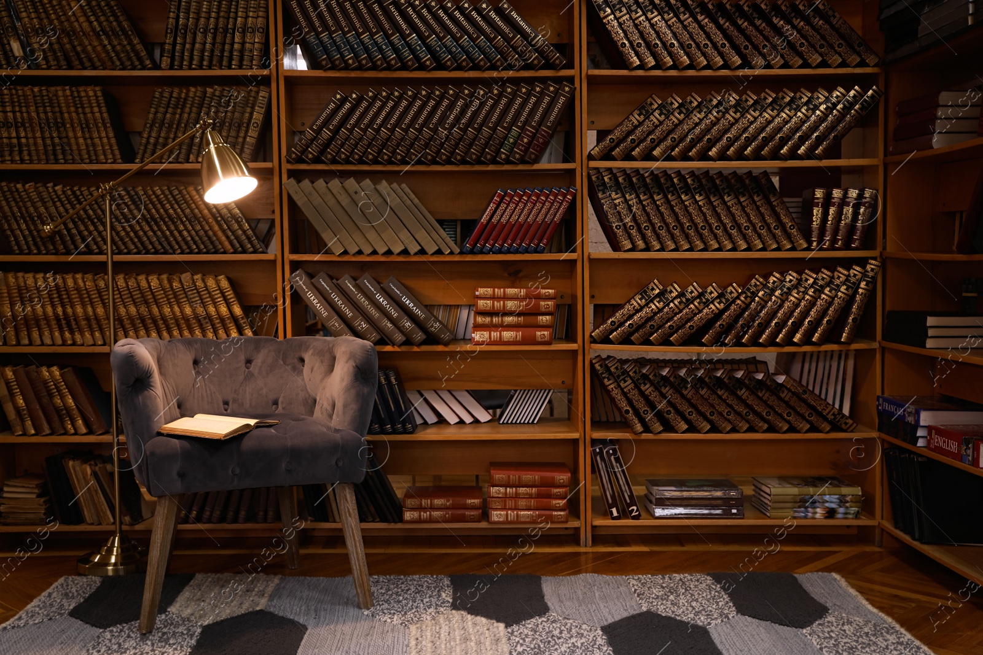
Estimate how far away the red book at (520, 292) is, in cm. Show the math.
Opposite edges: (474, 292), (556, 293)
Actual size ~ 29.3 cm
Apparent size = sqrt((556 - 474)**2 + (293 - 292)**2) = 82 px
Focal length ~ 780 px
Depth = focal length * actual size / apparent size = 780 * 29.3 / 82 = 278.7 cm
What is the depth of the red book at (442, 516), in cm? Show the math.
Opposite edges: (402, 515), (482, 515)
Actual size ~ 28.5 cm
Apparent size = 482 - 402 = 80 px
Depth = focal length * actual size / apparent size = 780 * 28.5 / 80 = 277.9 cm
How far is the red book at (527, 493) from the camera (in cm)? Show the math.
Opposite edges: (486, 491), (569, 492)
Actual size ~ 29.9 cm
Apparent size = sqrt((569 - 486)**2 + (492 - 491)**2) = 83 px
Depth = focal length * actual size / apparent size = 780 * 29.9 / 83 = 281.0 cm
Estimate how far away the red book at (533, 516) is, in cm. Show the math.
Opposite edges: (488, 516), (568, 516)
Actual size ~ 28.8 cm
Apparent size = 568 - 488 = 80 px
Depth = focal length * actual size / apparent size = 780 * 28.8 / 80 = 280.8 cm
